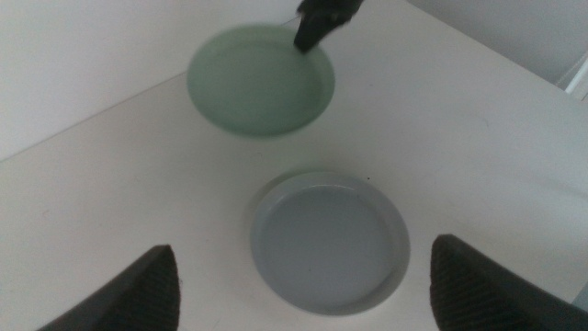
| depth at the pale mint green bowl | 21 inches. |
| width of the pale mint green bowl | 7 inches. |
